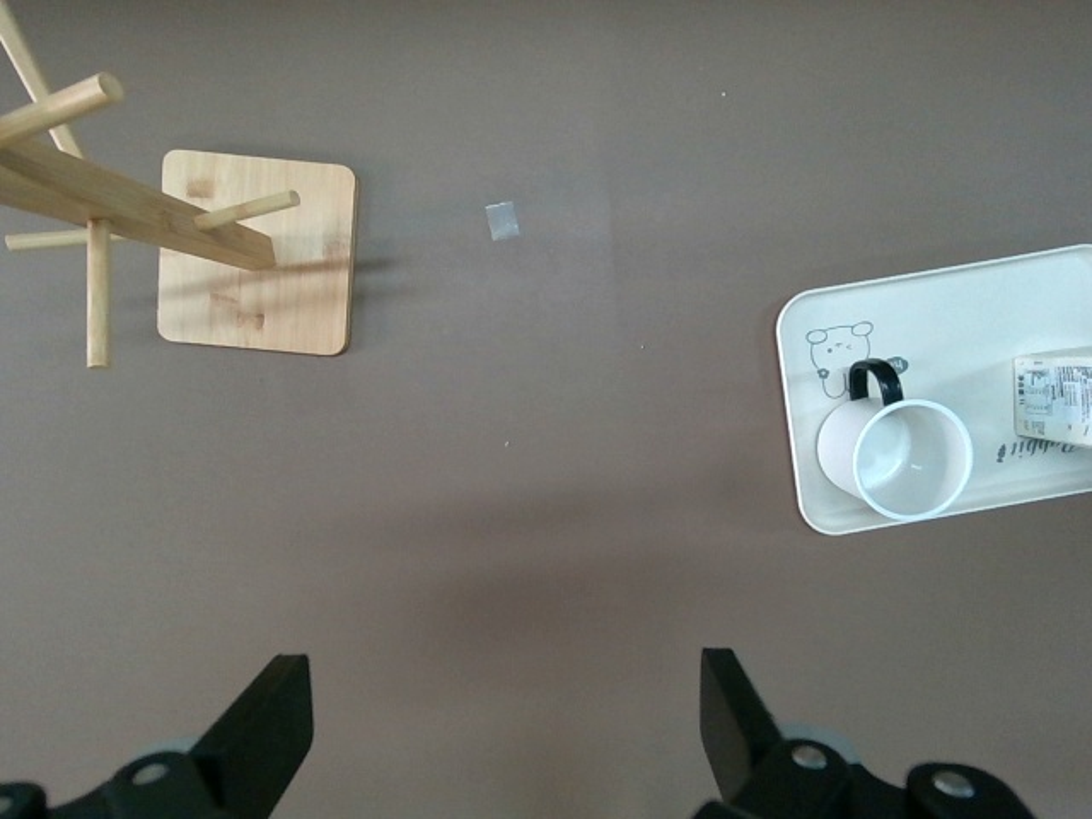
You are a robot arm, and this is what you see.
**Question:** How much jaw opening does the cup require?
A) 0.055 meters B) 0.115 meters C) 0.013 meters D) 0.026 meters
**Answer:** B

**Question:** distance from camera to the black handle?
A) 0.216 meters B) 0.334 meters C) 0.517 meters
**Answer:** C

